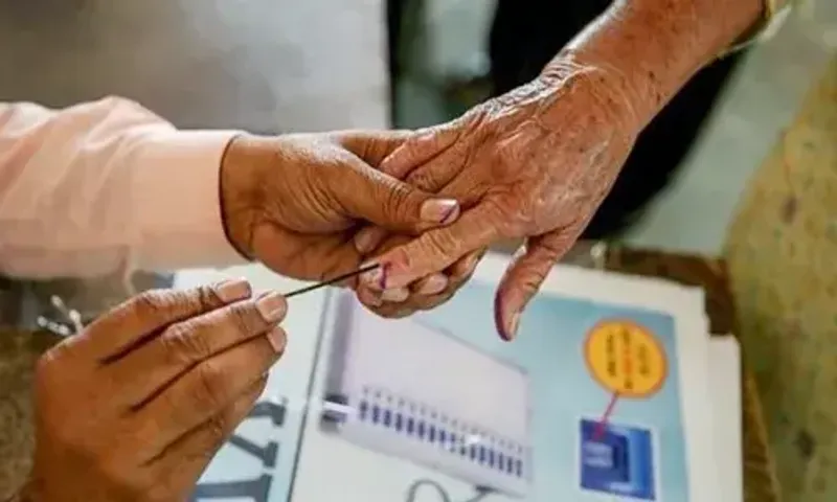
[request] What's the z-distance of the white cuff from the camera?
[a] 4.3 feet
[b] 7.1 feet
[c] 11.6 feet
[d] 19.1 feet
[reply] [a]
